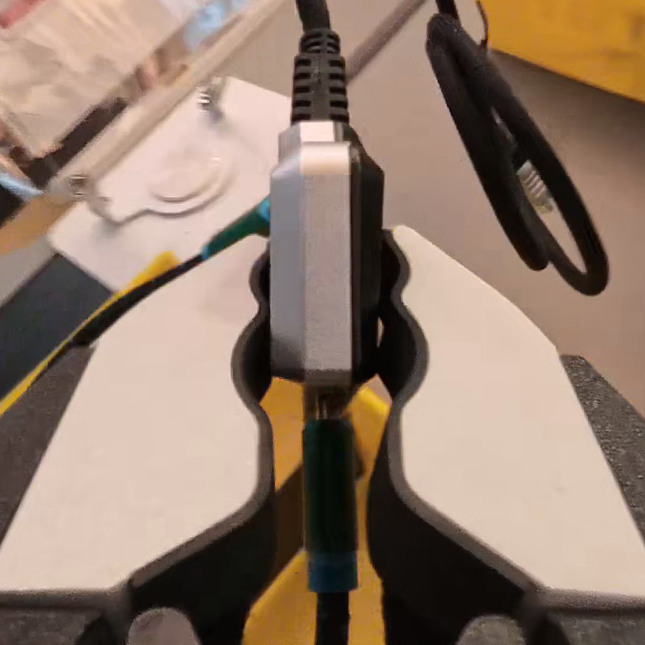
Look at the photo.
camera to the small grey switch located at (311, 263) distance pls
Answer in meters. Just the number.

0.099

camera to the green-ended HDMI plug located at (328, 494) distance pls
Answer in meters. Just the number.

0.121

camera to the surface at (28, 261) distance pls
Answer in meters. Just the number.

0.551

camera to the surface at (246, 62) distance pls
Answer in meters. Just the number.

0.611

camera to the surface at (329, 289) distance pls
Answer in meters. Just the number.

0.099

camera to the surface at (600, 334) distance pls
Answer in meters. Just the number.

0.380

